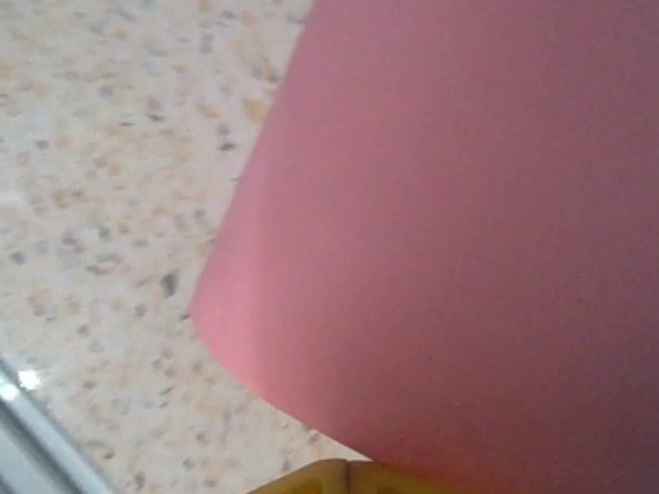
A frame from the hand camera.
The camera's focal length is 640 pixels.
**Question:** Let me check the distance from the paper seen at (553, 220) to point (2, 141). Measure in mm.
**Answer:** 120 millimeters

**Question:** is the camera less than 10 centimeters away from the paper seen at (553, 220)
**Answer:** yes

